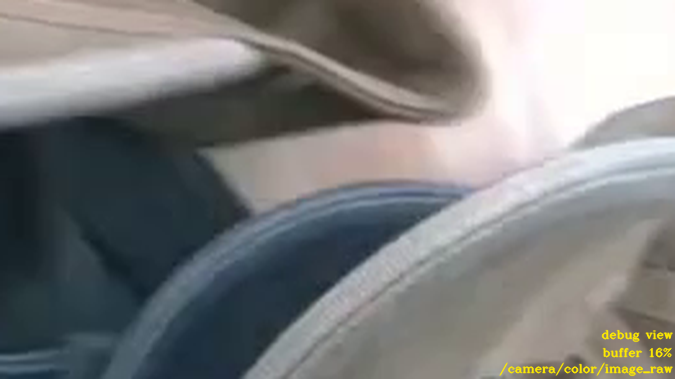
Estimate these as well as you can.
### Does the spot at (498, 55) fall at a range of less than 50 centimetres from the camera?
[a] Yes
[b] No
a

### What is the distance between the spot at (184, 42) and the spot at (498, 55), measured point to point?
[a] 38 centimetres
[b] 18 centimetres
b

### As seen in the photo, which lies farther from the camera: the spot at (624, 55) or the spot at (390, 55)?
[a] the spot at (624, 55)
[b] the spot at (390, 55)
a

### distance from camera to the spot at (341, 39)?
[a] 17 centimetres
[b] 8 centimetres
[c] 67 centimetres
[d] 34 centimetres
a

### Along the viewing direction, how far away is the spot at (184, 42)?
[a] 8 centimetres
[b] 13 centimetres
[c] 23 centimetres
b

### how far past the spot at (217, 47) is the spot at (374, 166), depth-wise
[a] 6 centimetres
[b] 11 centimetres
b

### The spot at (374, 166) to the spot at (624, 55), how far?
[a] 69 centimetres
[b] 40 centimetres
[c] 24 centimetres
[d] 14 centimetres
d

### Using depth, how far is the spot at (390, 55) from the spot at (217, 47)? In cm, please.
4 centimetres

